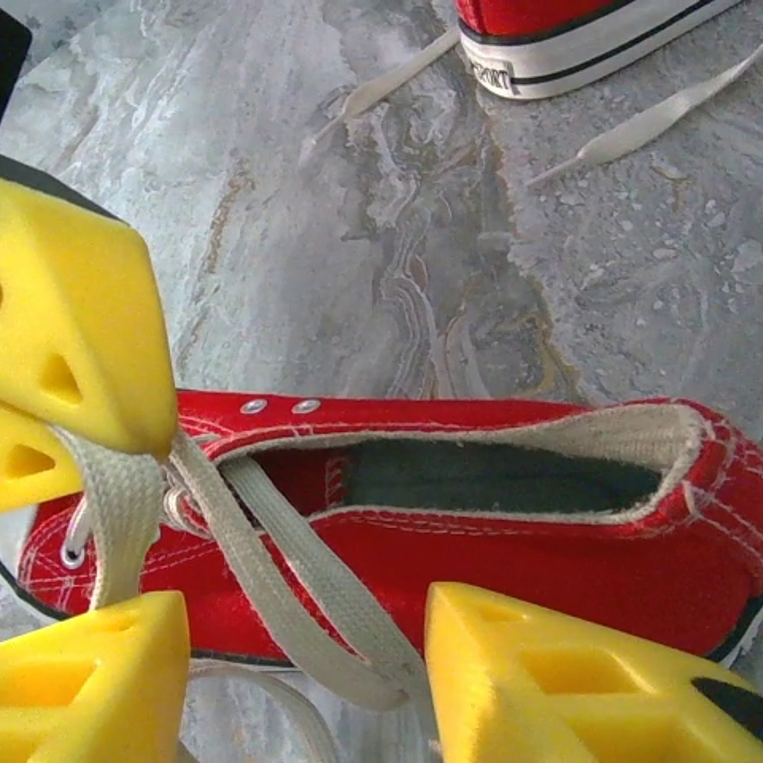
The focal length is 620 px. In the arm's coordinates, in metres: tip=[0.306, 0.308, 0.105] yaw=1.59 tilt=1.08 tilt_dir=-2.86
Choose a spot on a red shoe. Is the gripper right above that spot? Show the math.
Red shoe: at (620, 517)
Going straight down, the gripper lands at: (380, 649)
Offset right in the picture ≈ 0.046 m
Offset up in the picture ≈ 0.013 m
Picture right, in the arm's axes = (cos(yaw), sin(yaw)) = (cos(1.59), sin(1.59)) = (-0.019, 1.000)
Picture up, in the arm's axes = (-sin(yaw), cos(yaw)) = (-1.000, -0.019)
Move = offset right × picture right + offset up × picture up = 0.046 × (-0.019, 1.000) + 0.013 × (-1.000, -0.019) = (-0.014, 0.046) m
New position = tip + move = (0.306, 0.308) + (-0.014, 0.046) = (0.292, 0.354) m
Distance to move = √((-0.014)² + 0.046²) = 0.048 m
Lined up (within 0.02 m)? 0.048 ≥ 0.02, so no
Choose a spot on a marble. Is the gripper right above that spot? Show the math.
Marble: at (395, 266)
Going straight down, the gripper lands at: (380, 649)
Offset right in the picture ≈ -0.001 m
Offset up in the picture ≈ 0.144 m
Picture right, in the arm's axes = (cos(yaw), sin(yaw)) = (cos(1.59), sin(1.59)) = (-0.019, 1.000)
Picture up, in the arm's axes = (-sin(yaw), cos(yaw)) = (-1.000, -0.019)
Move = offset right × picture right + offset up × picture up = -0.001 × (-0.019, 1.000) + 0.144 × (-1.000, -0.019) = (-0.144, -0.004) m
New position = tip + move = (0.306, 0.308) + (-0.144, -0.004) = (0.162, 0.304) m
Distance to move = √((-0.144)² + (-0.004)²) = 0.144 m
Lined up (within 0.02 m)? 0.144 ≥ 0.02, so no
